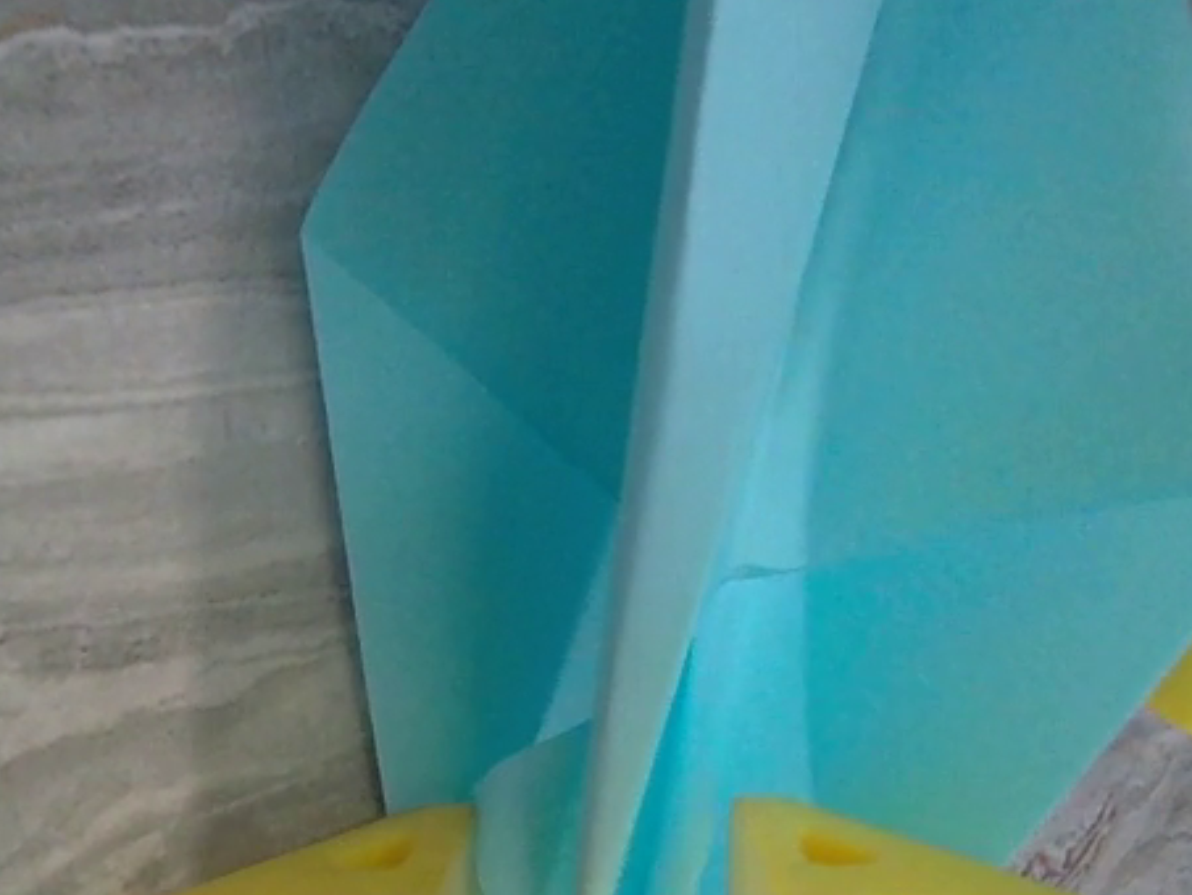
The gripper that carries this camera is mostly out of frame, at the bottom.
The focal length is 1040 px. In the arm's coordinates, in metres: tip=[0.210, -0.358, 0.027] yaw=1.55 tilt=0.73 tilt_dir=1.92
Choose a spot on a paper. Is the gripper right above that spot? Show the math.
Paper: at (814, 401)
Spot straight below the gripper: (598, 856)
Offset right in the image ≈ 0.011 m
Offset up in the image ≈ 0.041 m
Image right, in the arm's axes = (cos(yaw), sin(yaw)) = (cos(1.55), sin(1.55)) = (0.021, 1.000)
Image up, in the arm's axes = (-sin(yaw), cos(yaw)) = (-1.000, 0.021)
Move = offset right × image right + offset up × image up = 0.011 × (0.021, 1.000) + 0.041 × (-1.000, 0.021) = (-0.041, 0.012) m
New position = tip + move = (0.210, -0.358) + (-0.041, 0.012) = (0.169, -0.346) m
Length of the move = √((-0.041)² + 0.012²) = 0.043 m
Lined up (within 0.02 m)? 0.043 ≥ 0.02, so no
